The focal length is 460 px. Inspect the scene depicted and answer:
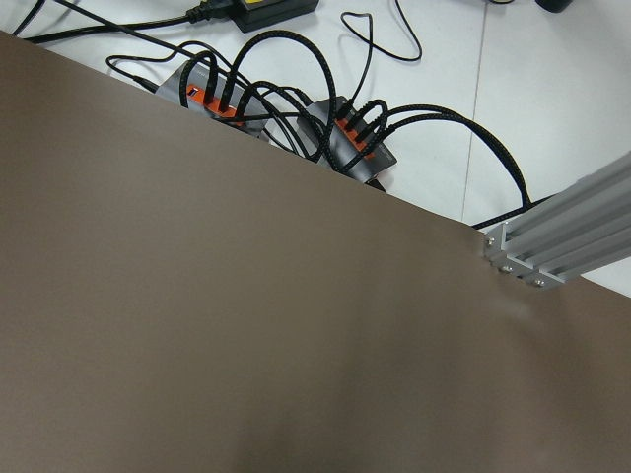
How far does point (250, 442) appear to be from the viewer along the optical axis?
0.903 feet

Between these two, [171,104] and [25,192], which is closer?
[25,192]

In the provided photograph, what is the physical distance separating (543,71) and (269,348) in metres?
0.604

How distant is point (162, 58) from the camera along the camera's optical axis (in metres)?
0.444

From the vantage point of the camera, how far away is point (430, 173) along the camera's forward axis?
1.694 ft

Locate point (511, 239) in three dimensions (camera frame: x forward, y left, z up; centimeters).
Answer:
(36.5, -15.5, -0.1)

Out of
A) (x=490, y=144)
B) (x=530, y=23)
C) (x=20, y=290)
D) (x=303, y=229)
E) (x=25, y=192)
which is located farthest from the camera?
(x=530, y=23)

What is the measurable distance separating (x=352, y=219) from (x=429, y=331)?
104 millimetres

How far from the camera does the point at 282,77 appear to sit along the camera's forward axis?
19.28 inches

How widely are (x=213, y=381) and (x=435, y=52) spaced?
0.507m

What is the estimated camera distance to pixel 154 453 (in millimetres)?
256

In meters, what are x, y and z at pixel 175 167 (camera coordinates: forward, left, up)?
(0.330, 0.101, 0.052)

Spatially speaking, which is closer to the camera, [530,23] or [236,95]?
[236,95]

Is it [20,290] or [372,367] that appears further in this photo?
[372,367]

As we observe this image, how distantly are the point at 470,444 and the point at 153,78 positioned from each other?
1.363 feet

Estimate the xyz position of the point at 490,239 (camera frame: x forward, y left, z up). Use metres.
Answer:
(0.384, -0.146, -0.001)

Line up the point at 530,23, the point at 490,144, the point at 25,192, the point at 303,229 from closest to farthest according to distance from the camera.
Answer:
the point at 25,192
the point at 303,229
the point at 490,144
the point at 530,23

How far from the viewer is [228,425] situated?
0.275 m

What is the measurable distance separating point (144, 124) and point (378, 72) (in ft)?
1.022

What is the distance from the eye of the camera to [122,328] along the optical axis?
0.277 meters

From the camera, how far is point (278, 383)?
29.5 centimetres

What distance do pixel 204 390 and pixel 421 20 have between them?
1.809 ft

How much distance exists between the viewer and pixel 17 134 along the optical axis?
301 millimetres
